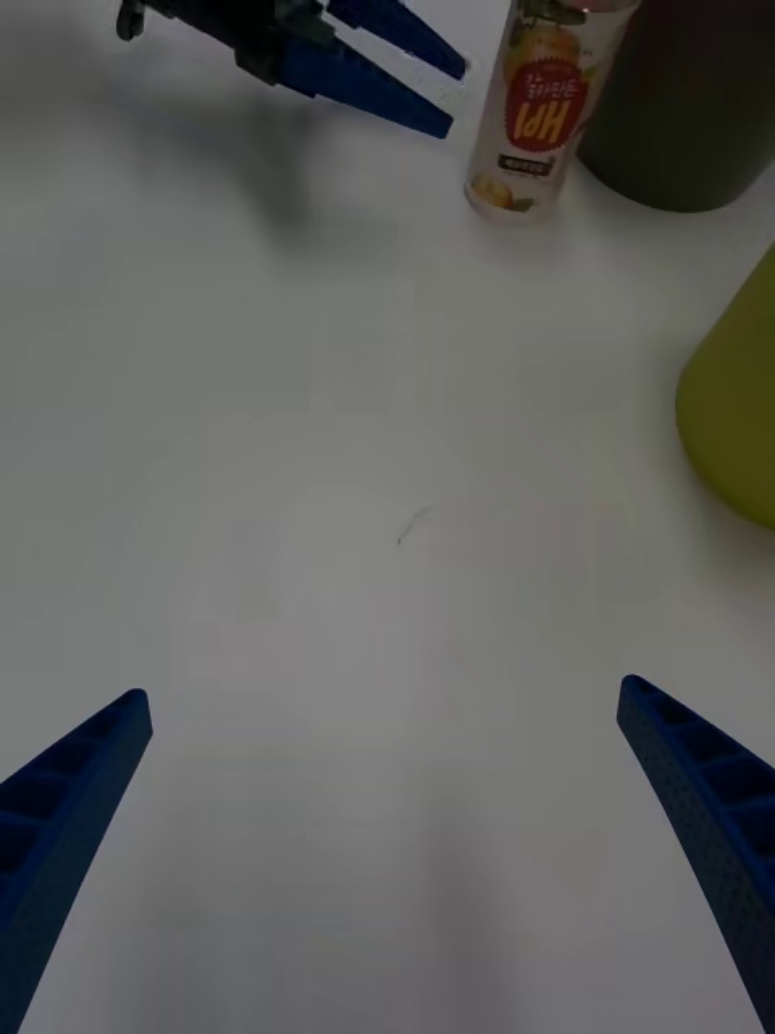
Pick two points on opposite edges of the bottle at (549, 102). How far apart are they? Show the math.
Real size ≈ 6.4 cm
Endpoints: (492, 79), (589, 119)
Size in pixels = √((589 − 492)² + (119 − 79)²) = 105 px
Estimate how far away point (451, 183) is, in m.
0.45
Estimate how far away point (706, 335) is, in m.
0.38
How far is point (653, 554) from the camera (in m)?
0.36
